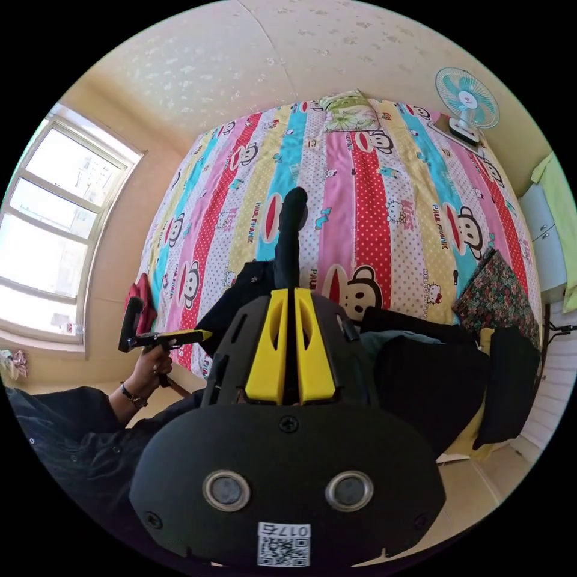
which farther point <170, 308> or point <233, 261> ... Point <170, 308>
which farther point <363, 159> or point <432, 223> ... Point <363, 159>
sensor-to-point <256, 174> distance ... 0.681 meters
spatial distance point <363, 159> to point <170, 308> ... 1.156 meters
depth at point <349, 181> ... 0.540 meters
point <349, 181> / point <233, 261> distance ... 0.559 meters
distance camera to point <226, 254> ... 0.657 meters
direct distance point <256, 174>–point <226, 254> ... 0.426 meters
